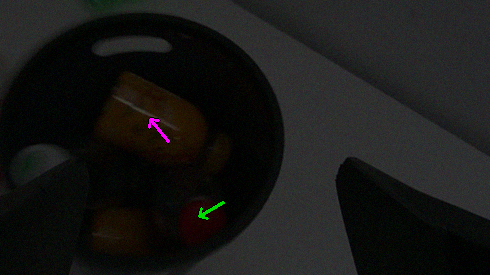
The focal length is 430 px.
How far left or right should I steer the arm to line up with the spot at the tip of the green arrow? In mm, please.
Left 11 mm

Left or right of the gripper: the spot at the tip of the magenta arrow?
Left

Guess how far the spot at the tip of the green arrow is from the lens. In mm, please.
304 mm

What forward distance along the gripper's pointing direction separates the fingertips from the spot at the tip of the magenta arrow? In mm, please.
145 mm

